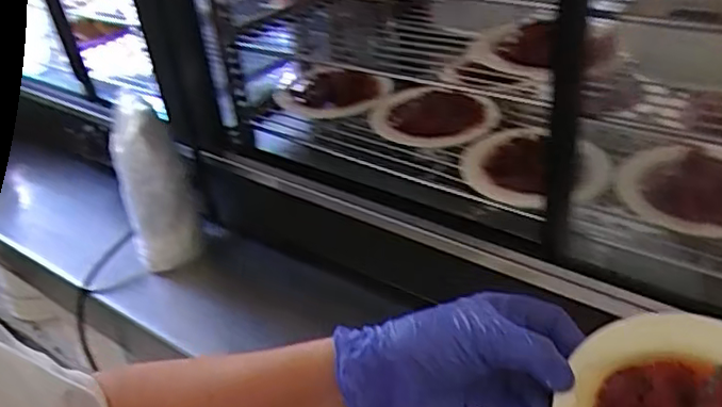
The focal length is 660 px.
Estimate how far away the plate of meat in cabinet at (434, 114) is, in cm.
79.3
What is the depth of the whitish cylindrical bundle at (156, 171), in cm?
82.9
